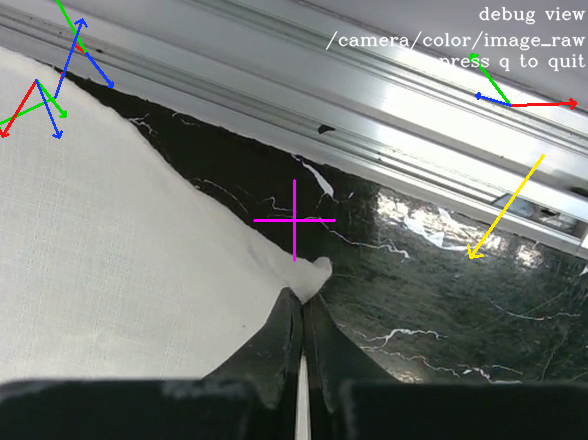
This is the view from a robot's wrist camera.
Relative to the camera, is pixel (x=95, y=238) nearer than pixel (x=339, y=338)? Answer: no
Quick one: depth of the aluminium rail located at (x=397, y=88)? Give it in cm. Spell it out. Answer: twenty-three centimetres
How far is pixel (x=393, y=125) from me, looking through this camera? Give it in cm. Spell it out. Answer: twenty-one centimetres
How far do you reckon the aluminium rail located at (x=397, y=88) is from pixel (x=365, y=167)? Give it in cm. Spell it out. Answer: five centimetres
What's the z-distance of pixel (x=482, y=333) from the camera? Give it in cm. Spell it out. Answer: twenty-one centimetres
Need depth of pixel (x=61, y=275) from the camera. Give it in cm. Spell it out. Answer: twenty-one centimetres
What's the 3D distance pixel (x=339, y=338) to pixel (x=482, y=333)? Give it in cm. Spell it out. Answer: fourteen centimetres
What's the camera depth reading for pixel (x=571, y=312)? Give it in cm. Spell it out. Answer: twenty centimetres
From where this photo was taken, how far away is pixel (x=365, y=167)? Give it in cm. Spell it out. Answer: twenty-one centimetres
